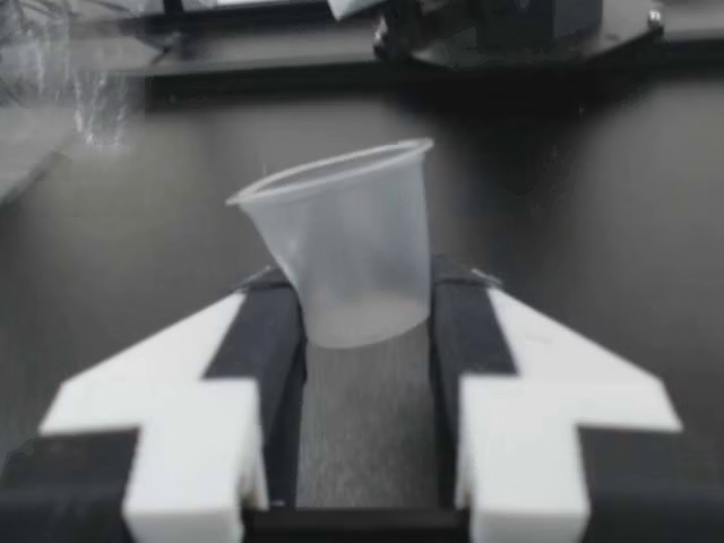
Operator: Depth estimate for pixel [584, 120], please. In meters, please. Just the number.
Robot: 0.454
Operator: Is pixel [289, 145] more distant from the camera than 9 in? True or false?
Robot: true
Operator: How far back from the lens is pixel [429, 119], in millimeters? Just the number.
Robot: 482
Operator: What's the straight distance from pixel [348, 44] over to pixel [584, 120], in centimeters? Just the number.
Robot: 26.0
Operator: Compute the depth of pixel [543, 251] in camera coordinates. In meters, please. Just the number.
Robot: 0.337
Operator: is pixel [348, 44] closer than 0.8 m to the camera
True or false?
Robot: true
